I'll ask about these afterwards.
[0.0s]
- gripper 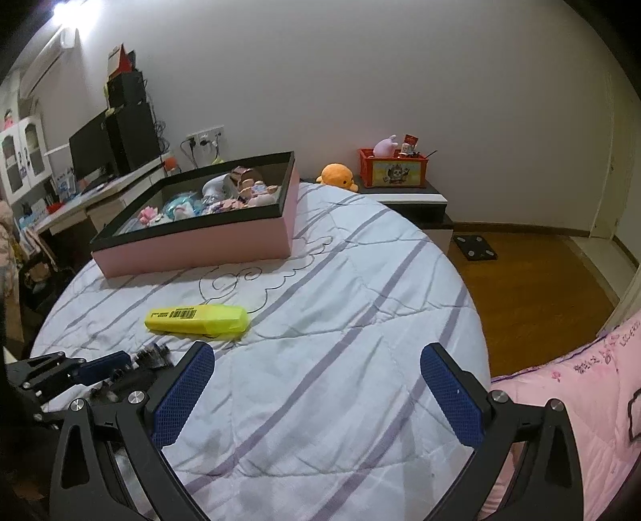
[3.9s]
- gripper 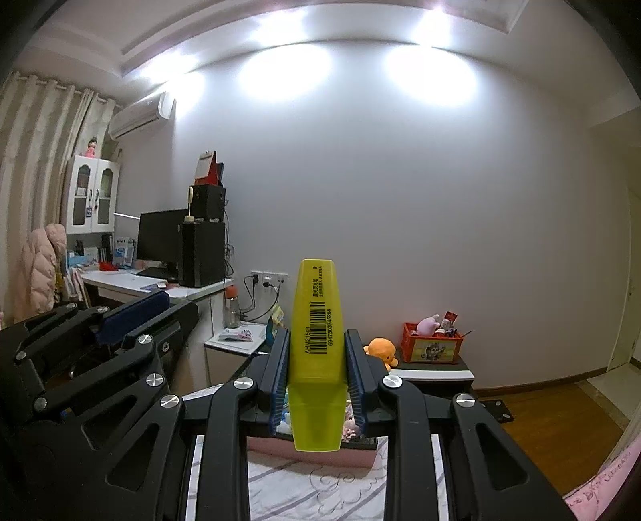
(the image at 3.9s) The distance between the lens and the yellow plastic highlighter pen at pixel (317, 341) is 4 inches.
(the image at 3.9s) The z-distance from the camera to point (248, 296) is 61 inches.
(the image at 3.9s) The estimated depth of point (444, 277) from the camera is 52 inches.
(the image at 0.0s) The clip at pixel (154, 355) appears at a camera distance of 6 inches.
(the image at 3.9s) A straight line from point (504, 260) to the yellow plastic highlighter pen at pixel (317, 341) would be 65 inches long.
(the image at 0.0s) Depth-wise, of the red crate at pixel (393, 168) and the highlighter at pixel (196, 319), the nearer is the highlighter.
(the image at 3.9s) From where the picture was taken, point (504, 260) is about 49 inches away.
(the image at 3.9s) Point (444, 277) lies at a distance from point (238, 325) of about 51 inches.
